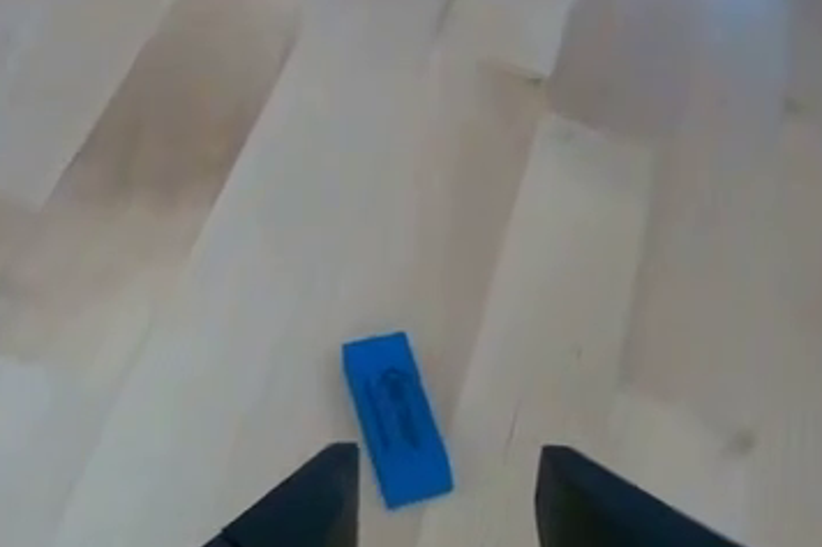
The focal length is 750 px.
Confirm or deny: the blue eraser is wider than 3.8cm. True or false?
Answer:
false
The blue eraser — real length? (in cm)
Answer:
It comes to about 5.0cm.
